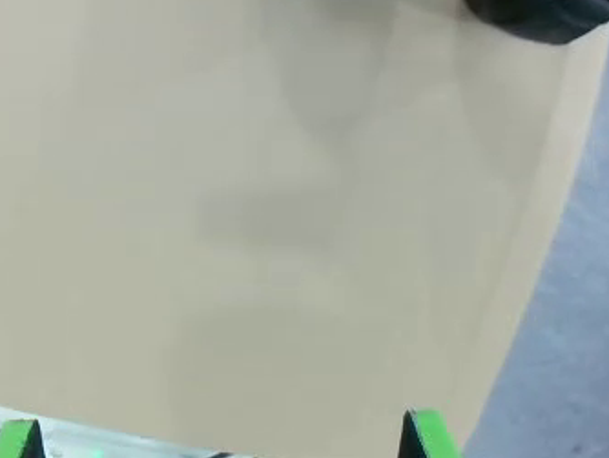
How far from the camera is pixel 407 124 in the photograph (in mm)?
370

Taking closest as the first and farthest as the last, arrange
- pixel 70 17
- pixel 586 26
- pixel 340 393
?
pixel 586 26 < pixel 70 17 < pixel 340 393

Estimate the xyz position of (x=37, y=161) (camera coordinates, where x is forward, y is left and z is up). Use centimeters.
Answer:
(34.6, 14.7, 3.8)

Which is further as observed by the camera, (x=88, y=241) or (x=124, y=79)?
(x=88, y=241)

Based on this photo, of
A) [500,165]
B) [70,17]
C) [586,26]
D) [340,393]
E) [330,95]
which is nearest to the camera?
[586,26]

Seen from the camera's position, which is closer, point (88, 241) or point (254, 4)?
point (254, 4)

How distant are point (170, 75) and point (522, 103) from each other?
0.203m

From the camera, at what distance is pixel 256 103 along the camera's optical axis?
354 millimetres

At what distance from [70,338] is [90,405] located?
0.050 m

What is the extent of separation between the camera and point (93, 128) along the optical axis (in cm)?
34.5

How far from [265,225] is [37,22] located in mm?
170

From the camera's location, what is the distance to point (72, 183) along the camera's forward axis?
1.157 feet

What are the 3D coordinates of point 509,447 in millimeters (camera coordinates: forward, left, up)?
(1554, -526, -540)

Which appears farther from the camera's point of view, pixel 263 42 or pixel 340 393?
pixel 340 393

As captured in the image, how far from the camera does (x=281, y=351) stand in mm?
402

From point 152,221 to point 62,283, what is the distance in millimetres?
67

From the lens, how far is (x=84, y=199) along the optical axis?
35.7cm

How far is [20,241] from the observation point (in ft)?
1.176

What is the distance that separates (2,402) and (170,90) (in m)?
0.229

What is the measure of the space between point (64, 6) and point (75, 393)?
0.235 meters

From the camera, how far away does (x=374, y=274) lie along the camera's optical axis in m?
0.395

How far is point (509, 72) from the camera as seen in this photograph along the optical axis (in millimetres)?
368

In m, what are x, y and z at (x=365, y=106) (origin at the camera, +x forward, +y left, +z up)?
(0.363, -0.035, 0.067)
